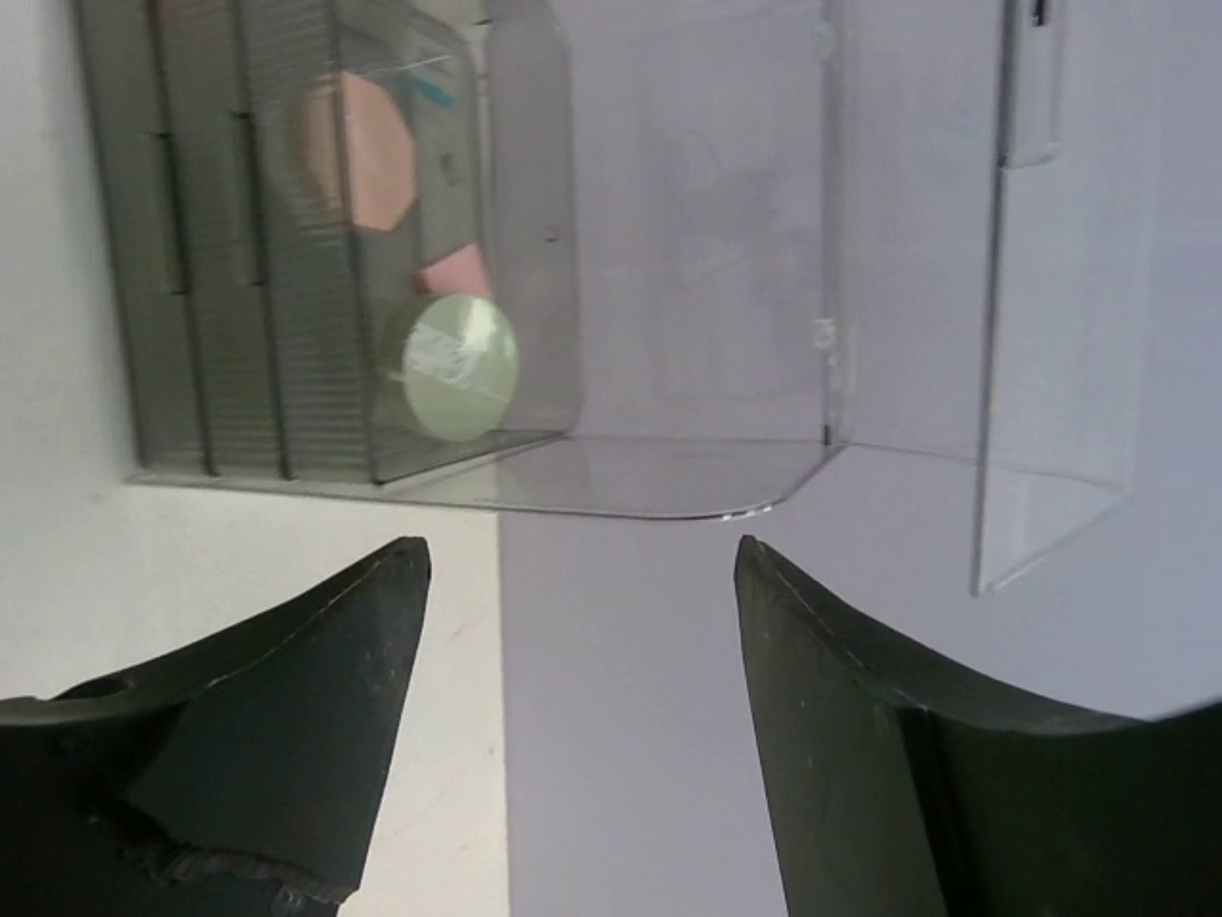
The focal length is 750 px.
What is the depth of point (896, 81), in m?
0.506
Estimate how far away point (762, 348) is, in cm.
39.1
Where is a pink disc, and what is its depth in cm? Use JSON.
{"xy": [354, 151], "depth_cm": 32.1}
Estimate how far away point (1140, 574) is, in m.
0.449
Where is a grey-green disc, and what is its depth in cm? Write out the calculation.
Pixel: (461, 369)
Edge pixels: (431, 436), (488, 299)
Apparent size = √((488 − 431)² + (436 − 299)²) = 148 px
Real size ≈ 7.8 cm
Depth = focal length × real size / apparent size = 750 × 7.8 / 148 = 39.5 cm
